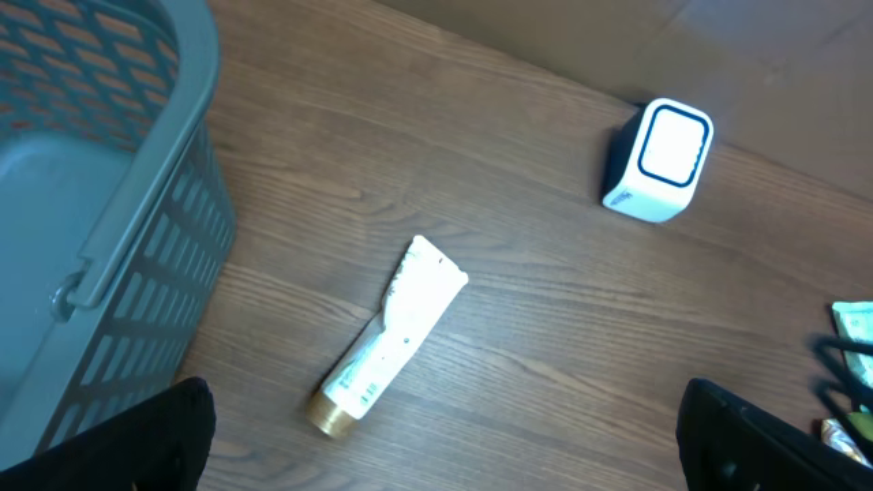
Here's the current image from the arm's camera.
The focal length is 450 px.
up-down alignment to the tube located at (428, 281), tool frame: 6 inches down
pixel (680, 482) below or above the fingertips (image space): Below
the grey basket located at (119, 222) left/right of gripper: Left
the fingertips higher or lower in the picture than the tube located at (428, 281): Lower
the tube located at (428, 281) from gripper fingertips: 15 inches
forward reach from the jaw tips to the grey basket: 4 inches
